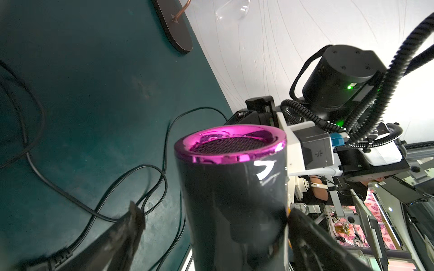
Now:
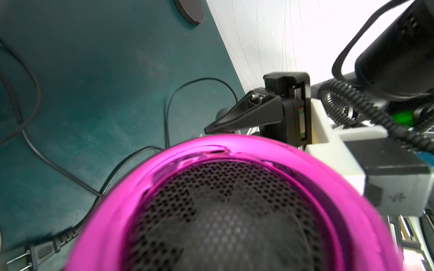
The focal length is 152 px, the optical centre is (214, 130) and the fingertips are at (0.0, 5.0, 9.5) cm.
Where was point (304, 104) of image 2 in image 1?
[272, 116]
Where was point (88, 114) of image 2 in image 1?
[87, 136]
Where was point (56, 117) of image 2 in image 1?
[57, 139]
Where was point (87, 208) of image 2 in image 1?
[82, 227]
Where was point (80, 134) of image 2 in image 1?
[79, 154]
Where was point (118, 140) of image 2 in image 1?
[113, 159]
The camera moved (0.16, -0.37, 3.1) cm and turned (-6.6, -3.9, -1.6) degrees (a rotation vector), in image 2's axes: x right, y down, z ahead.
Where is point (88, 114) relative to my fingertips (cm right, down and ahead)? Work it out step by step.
In image 1: (87, 136)
Lens distortion: small
Without the rotation = (87, 136) rotated by (6.6, 3.9, 1.6) degrees = (103, 115)
Parallax in x = 103 - 88 = 15 px
Pixels from centre = 103 - 214 = -111 px
Depth = (focal length × move right - pixels from centre × move ahead) / parallax = (152 × 0.16 - (-111) × 3.1) / 15 = (24.32 - (-344.1)) / 15 = 368.42 / 15 = 24.6 cm
Right of the camera ≈ -20.4 cm
Down from the camera ≈ -2.4 cm
From the fingertips = (right, down, depth) - fingertips = (-20.4, -2.4, 24.6) - (0.0, 5.0, 9.5) = (-20.4, -7.4, 15.1) cm
Is that point where the fingertips would close? no
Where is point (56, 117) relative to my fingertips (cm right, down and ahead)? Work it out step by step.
In image 1: (57, 139)
Lens distortion: small
Without the rotation = (57, 139) rotated by (6.6, 3.9, 1.6) degrees = (77, 117)
Parallax in x = 77 - 56 = 21 px
Pixels from centre = 77 - 214 = -137 px
Depth = (focal length × move right - pixels from centre × move ahead) / parallax = (152 × 0.16 - (-137) × 3.1) / 21 = (24.32 - (-424.7)) / 21 = 449.02 / 21 = 21.4 cm
Right of the camera = (x - centre x) × depth / focal length = (56 - 214) × 21.4 / 152 = -22.2 cm
Down from the camera = (y - centre y) × depth / focal length = (117 - 130) × 21.4 / 152 = -1.8 cm
From the fingertips = (right, down, depth) - fingertips = (-22.2, -1.8, 21.4) - (0.0, 5.0, 9.5) = (-22.2, -6.8, 11.9) cm
Is that point where the fingertips would close? no
